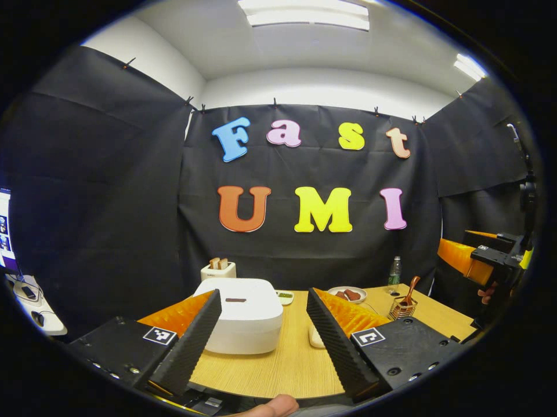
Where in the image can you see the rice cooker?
[243, 314]

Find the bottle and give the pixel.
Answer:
(394, 272)

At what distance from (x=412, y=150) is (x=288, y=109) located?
920mm

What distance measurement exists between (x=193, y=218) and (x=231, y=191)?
0.30m

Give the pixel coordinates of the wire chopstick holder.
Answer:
(401, 307)

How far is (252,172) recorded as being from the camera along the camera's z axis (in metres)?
1.08

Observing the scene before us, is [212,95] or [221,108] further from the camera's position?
[212,95]

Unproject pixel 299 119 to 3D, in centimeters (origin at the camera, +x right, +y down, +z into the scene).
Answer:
(14.5, -68.9, 112.4)

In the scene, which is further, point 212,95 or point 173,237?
point 212,95

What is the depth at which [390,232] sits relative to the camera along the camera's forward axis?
3.104ft

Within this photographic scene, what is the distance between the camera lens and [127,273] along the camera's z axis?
2.029ft

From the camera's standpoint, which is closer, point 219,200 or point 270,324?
point 270,324

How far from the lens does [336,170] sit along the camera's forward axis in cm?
105.1

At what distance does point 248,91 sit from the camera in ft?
5.50

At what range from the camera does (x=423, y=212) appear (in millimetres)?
905

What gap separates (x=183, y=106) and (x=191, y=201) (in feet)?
2.60

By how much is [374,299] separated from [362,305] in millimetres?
98

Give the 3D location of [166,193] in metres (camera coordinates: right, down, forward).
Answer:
(-0.641, -0.099, 0.918)

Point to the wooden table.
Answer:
[285, 370]

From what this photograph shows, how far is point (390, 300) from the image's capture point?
62.7cm

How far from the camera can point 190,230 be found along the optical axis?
1.02 m
